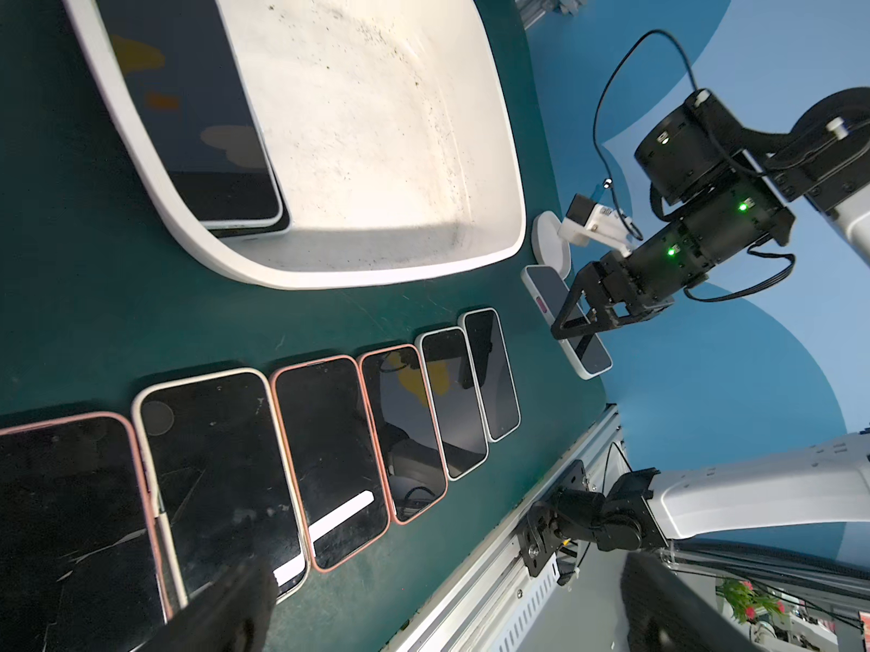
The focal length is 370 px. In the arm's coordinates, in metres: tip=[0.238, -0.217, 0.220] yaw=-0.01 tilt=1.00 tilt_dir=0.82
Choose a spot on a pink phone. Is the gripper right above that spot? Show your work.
Pink phone: pixel (49, 564)
Going straight down, the gripper lands at: (220, 479)
Error right in the picture ≈ -0.071 m
Error up in the picture ≈ -0.031 m
Picture right, in the arm's axes = (cos(yaw), sin(yaw)) = (cos(-0.01), sin(-0.01)) = (1.000, -0.010)
Picture up, in the arm's axes = (-sin(yaw), cos(yaw)) = (0.010, 1.000)
Move = error right * picture right + error up * picture up = -0.071 * (1.000, -0.010) + (-0.031) * (0.010, 1.000) = (-0.071, -0.030) m
New position = tip + move = (0.238, -0.217) + (-0.071, -0.030) = (0.167, -0.247) m
Length of the move = sqrt((-0.071)^2 + (-0.030)^2) = 0.077 m
Lined up (within 0.02 m)? 0.077 >= 0.02, so no
